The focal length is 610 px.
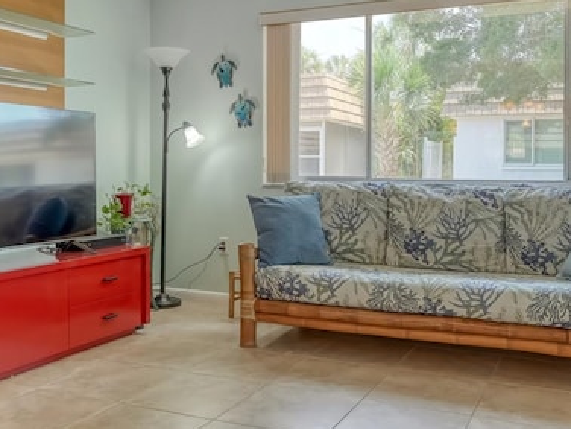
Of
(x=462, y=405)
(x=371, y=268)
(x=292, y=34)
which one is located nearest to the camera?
(x=462, y=405)

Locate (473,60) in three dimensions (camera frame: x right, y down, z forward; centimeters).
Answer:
(123, -101, 398)

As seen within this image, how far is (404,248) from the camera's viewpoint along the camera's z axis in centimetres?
373

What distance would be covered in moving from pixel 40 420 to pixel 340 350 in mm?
1619

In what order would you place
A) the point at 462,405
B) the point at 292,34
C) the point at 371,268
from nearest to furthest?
1. the point at 462,405
2. the point at 371,268
3. the point at 292,34

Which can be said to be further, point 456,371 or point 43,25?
point 43,25

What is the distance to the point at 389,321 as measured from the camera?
3.13 metres

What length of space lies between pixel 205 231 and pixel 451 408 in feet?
8.64

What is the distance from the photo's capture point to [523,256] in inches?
137

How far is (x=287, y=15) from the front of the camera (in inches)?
172

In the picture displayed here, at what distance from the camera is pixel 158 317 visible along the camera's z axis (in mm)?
4196

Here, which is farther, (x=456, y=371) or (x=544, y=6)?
(x=544, y=6)

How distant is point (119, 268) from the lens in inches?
145

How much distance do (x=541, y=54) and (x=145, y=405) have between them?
10.1 ft

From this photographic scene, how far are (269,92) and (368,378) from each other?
2.32 metres

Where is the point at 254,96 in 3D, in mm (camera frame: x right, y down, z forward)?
(-231, -877, 4553)

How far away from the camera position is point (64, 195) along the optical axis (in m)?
3.48

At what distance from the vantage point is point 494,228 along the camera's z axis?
140 inches

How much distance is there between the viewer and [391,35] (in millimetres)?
4223

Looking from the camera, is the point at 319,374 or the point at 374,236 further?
the point at 374,236

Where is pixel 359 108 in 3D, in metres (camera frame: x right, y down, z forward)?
(0.53, -0.75, 4.35)

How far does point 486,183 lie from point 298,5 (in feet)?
5.98

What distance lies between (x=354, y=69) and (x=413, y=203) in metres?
1.17
